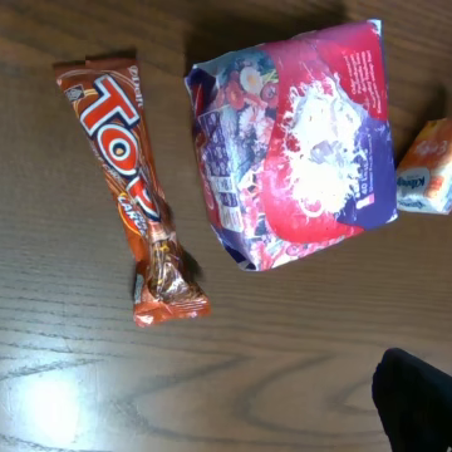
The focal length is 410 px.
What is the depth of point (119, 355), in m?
0.29
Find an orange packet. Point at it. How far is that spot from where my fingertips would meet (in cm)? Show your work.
Where the fingertips would meet: at (175, 371), depth: about 9.5 cm
Orange packet: at (98, 82), depth: about 23.4 cm
Ahead = object depth - fingertip depth = 23.4 - 9.5 = 13.9 cm
Right of the fingertips: about -4.6 cm
Down from the fingertips: about -11.7 cm
Total distance = sqrt(ahead^2 + right^2 + down^2) = sqrt(13.9^2 + (-4.6)^2 + (-11.7)^2) = 18.7 cm
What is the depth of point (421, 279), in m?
0.37
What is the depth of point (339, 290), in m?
0.34
